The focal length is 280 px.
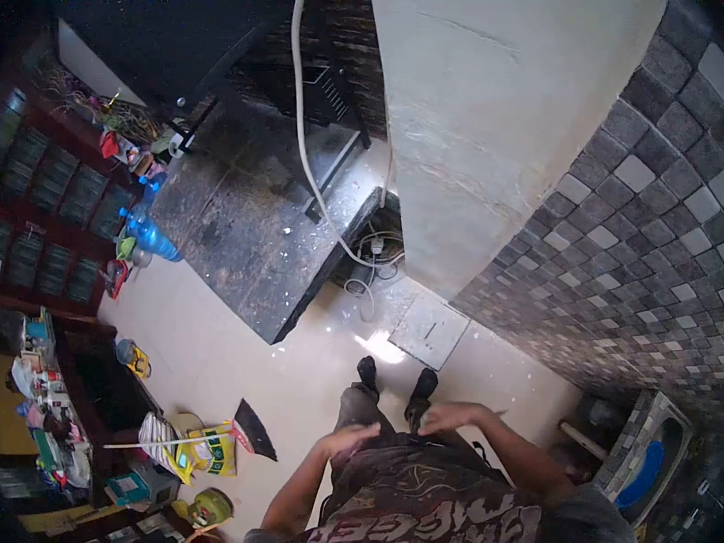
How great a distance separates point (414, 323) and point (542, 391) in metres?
0.786

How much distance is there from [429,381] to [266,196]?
1.075 metres

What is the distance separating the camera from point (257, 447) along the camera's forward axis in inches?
49.21

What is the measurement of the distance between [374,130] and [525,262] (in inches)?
19.18

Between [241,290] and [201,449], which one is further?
[201,449]

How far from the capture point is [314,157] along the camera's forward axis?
701mm

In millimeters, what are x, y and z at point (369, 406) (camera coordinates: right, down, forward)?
(21, 407, 769)

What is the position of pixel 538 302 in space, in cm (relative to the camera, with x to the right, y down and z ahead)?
(43.5, 7.4, 58.2)

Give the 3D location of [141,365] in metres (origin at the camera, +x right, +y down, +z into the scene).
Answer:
(-1.692, 0.713, 1.539)

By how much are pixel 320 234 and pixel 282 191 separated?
6.84 inches

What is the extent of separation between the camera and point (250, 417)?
1.311m

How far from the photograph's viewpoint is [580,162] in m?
0.210

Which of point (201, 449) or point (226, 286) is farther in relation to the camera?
point (201, 449)

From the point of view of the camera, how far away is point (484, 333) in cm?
126.4

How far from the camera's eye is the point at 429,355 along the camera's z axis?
1312mm

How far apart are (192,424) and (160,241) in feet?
3.835

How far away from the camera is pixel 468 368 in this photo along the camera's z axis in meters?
1.240

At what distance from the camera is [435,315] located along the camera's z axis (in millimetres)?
1380

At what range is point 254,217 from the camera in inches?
28.07

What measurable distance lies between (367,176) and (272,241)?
286 mm
